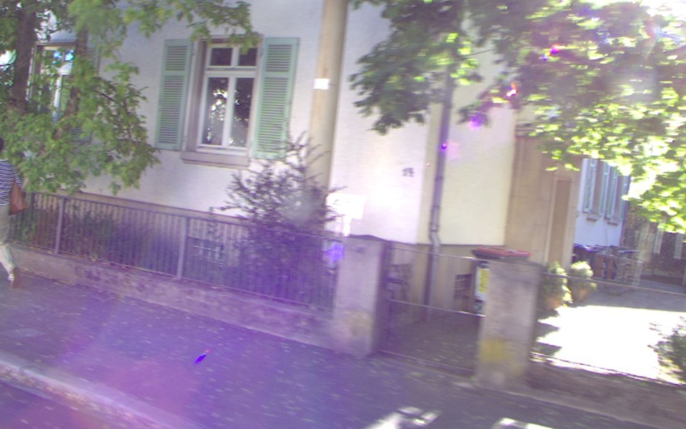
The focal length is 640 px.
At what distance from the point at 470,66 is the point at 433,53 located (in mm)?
727

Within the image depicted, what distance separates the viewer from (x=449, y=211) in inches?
356

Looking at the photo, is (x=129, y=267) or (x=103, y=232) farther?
(x=103, y=232)

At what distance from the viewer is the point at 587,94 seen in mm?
4874

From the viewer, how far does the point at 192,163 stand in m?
10.3

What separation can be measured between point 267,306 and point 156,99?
5.41 meters

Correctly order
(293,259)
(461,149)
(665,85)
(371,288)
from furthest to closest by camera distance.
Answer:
(461,149)
(293,259)
(371,288)
(665,85)

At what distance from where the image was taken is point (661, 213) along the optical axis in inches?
324

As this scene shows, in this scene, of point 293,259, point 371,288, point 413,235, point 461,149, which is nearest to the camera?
point 371,288

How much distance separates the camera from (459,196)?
9.28 meters

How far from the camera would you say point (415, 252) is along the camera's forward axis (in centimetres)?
816

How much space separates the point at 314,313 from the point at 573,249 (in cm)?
857

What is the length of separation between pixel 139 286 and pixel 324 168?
8.58ft

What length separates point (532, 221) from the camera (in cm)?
1098

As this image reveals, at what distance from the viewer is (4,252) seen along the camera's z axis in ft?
25.0

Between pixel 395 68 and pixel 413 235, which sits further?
pixel 413 235

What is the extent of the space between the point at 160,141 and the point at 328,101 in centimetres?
438

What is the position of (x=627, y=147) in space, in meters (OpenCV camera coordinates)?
(3.73, -0.85, 8.24)

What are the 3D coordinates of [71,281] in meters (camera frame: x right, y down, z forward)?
(-3.46, 0.82, 8.39)

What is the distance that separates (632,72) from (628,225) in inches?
923

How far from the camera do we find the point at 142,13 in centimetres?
621

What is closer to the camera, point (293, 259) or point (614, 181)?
point (293, 259)

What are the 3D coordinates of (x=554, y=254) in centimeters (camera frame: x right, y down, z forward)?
(428, 78, 1276)
